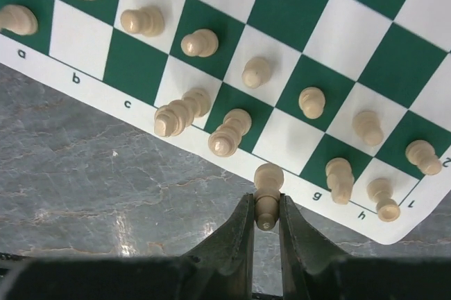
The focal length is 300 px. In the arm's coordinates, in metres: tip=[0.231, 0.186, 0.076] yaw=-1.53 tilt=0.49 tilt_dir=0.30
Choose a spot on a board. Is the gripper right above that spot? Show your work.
Board: pixel (443, 64)
Going straight down, the gripper lands at: (280, 155)
Error right in the image ≈ 0.094 m
Error up in the image ≈ 0.061 m
Image right, in the arm's axes = (cos(yaw), sin(yaw)) = (cos(-1.53), sin(-1.53)) = (0.041, -0.999)
Image up, in the arm's axes = (-sin(yaw), cos(yaw)) = (0.999, 0.041)
Move = error right × image right + error up × image up = 0.094 × (0.041, -0.999) + 0.061 × (0.999, 0.041) = (0.065, -0.091) m
New position = tip + move = (0.231, 0.186) + (0.065, -0.091) = (0.296, 0.095) m
Distance to move = √(0.065² + (-0.091)²) = 0.112 m
Lined up (within 0.02 m)? 0.112 ≥ 0.02, so no
